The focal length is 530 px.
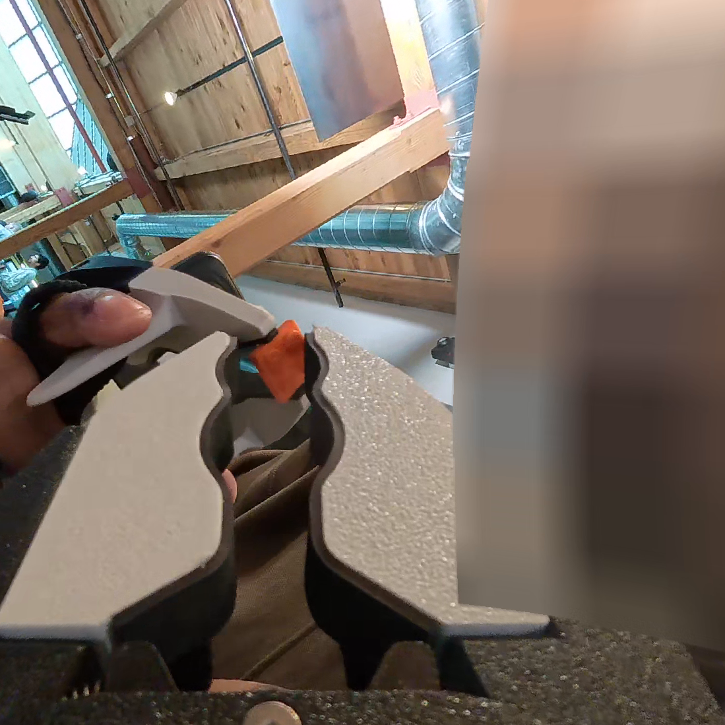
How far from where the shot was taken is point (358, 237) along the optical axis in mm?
2939

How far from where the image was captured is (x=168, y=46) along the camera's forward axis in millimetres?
4672

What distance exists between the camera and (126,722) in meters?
0.05

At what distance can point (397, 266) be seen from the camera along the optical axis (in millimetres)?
4042

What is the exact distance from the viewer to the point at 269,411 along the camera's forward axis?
0.16 metres

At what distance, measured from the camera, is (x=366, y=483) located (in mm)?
83

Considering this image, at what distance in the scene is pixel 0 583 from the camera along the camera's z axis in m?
0.06

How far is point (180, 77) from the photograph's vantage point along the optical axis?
4.81 metres
